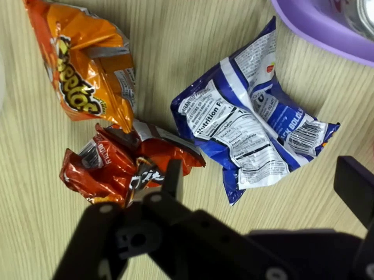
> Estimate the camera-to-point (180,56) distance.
I'd say 26 centimetres.
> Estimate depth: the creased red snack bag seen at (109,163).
It's 29 centimetres away.
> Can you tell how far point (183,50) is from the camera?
I'd say 26 centimetres.
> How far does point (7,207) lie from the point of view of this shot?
It's 40 centimetres away.
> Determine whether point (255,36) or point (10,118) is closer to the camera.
Point (255,36) is closer to the camera.
